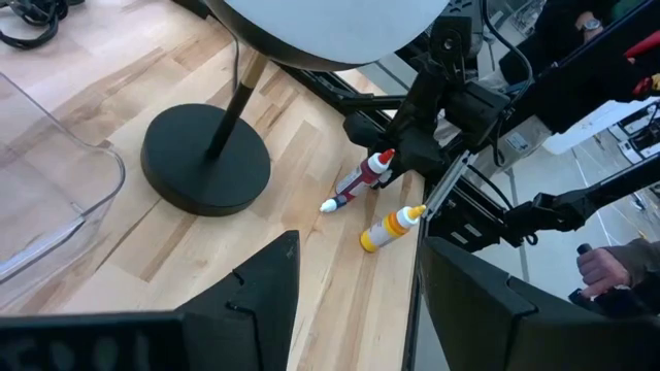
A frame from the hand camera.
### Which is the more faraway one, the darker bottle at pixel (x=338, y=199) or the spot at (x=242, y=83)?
The darker bottle at pixel (x=338, y=199) is deeper.

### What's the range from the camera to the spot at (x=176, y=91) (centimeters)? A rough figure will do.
I'd say 46 cm.

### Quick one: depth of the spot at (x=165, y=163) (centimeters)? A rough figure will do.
It's 36 cm away.

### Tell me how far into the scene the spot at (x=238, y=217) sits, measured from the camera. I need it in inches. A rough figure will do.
Maybe 16 in.

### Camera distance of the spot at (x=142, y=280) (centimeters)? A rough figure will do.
Depth: 32 cm.

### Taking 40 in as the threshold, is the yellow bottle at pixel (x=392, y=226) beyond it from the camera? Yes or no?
no

